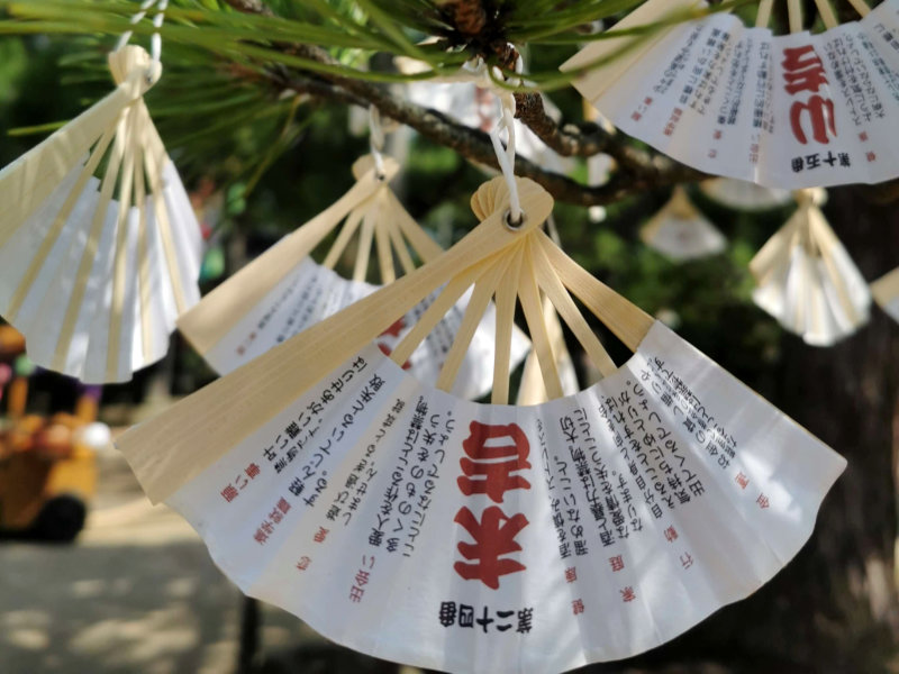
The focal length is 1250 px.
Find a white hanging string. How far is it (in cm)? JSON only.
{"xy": [510, 134], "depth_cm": 26.3}
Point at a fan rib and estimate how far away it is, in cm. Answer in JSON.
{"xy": [91, 246], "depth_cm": 31.4}
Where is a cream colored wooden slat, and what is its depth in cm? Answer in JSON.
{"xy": [298, 364], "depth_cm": 25.6}
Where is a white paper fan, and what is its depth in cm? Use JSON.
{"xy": [323, 290], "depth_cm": 37.5}
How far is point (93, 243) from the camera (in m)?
0.32
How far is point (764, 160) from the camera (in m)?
0.27
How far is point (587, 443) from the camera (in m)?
0.26
